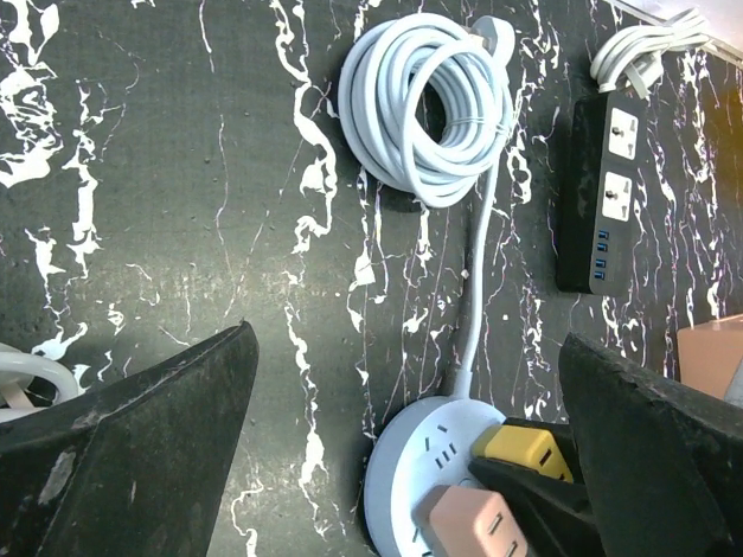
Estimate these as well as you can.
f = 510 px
If you average the pixel positions of the black power strip located at [609, 191] and the socket located at [422, 462], is the result to the right or left of the black power strip located at [609, 191]?
A. left B. right
A
If this camera image were flipped horizontally once, which side of the black power strip located at [609, 191] would the socket located at [422, 462] be on: right or left?
A. right B. left
A
